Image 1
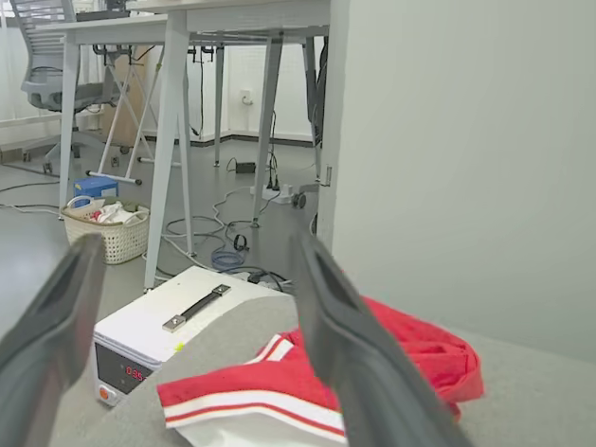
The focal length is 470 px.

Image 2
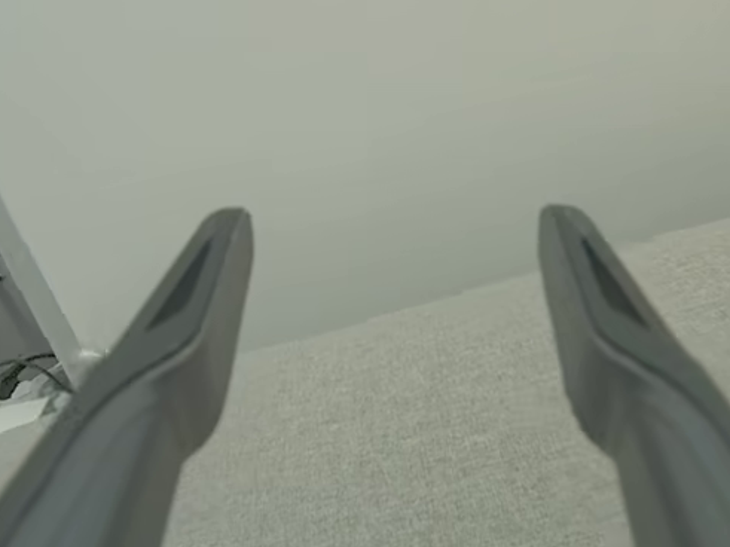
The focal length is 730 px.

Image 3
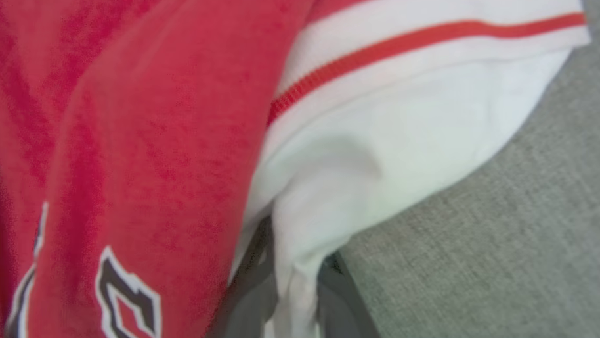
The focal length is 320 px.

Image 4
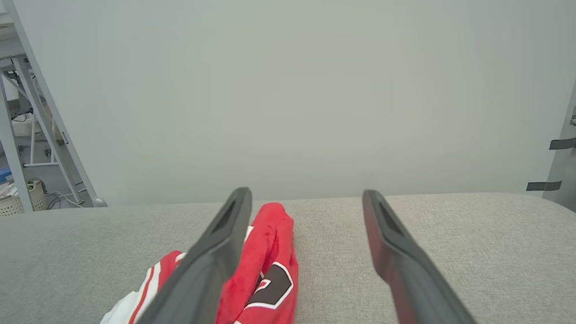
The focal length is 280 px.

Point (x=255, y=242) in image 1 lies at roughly 176.5 cm from the camera.
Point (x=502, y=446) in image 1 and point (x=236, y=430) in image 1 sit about 19.6 cm from each other.
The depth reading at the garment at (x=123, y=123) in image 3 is 7.1 cm.
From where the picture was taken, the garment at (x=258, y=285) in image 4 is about 23.3 cm away.
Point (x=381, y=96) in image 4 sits 56.2 cm from the camera.
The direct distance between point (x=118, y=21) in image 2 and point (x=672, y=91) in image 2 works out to 47.3 cm.
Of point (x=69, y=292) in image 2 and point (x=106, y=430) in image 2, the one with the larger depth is point (x=69, y=292) in image 2.
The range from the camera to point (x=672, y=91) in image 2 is 61.0 cm.
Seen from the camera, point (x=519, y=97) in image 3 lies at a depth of 7.7 cm.
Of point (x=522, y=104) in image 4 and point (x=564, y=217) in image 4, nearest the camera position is point (x=564, y=217) in image 4.
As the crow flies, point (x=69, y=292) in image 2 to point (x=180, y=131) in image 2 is 21.3 cm.
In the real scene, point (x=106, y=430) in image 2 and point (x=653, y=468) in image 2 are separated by 5.3 cm, point to point.
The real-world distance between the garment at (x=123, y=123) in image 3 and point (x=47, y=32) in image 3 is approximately 3.9 cm.
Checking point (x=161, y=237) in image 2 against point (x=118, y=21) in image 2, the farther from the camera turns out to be point (x=161, y=237) in image 2.
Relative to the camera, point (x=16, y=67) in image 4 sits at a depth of 125.5 cm.
